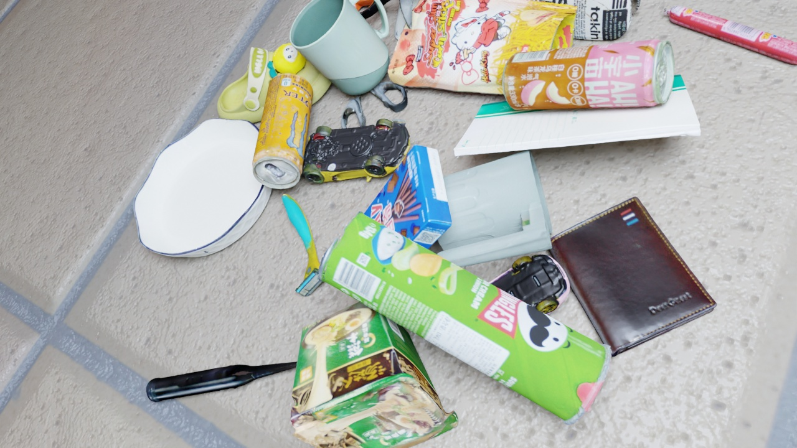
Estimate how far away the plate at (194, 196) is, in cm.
74.8
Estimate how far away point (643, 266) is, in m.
0.500
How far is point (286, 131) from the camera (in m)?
0.669
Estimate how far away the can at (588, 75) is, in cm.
54.1
